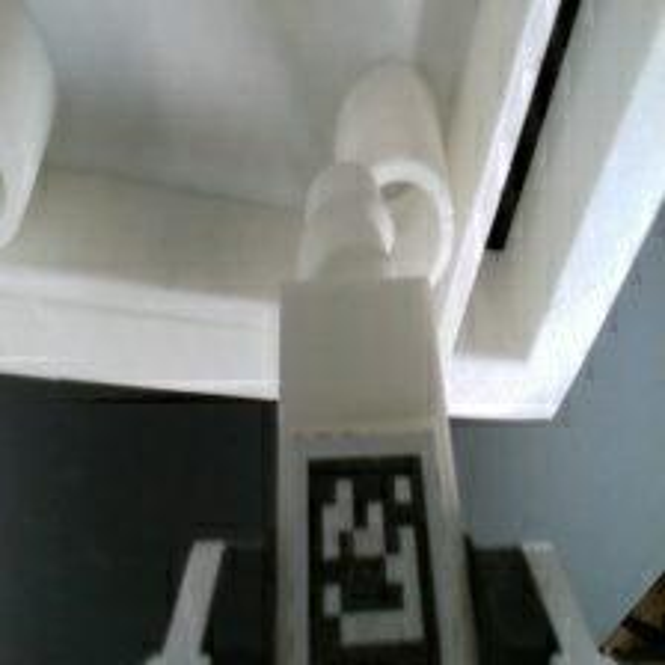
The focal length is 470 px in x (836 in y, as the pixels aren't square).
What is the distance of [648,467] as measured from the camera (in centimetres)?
24.0

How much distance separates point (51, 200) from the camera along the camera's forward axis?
14.5 centimetres

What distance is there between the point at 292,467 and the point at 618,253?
0.357ft

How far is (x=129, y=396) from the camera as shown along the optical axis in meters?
0.20

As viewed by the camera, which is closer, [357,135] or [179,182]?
[357,135]

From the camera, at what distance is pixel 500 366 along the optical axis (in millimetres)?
156

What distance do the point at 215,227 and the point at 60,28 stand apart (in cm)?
5.1

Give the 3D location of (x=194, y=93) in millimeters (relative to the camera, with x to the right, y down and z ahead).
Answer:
(-42, -39, 140)

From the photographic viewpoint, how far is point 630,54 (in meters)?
0.11

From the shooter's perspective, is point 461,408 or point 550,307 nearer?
point 550,307

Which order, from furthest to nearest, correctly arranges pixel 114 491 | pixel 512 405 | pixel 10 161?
pixel 114 491, pixel 512 405, pixel 10 161

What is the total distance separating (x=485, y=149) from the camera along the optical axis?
0.13 m

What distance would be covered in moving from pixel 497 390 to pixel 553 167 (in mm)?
45

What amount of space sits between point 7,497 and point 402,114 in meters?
0.23

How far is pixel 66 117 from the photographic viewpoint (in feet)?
0.47

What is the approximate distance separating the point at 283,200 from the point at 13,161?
7.5cm

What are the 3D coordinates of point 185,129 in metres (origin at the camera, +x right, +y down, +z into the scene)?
(-0.047, -0.034, 0.145)

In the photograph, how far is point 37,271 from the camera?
136 mm

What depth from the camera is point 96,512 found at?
244 millimetres

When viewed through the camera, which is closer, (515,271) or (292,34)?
(292,34)

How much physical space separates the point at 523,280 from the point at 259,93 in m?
0.09

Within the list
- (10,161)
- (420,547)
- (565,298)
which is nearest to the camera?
(420,547)

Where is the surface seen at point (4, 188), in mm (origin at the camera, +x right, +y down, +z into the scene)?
(-88, -21, 124)
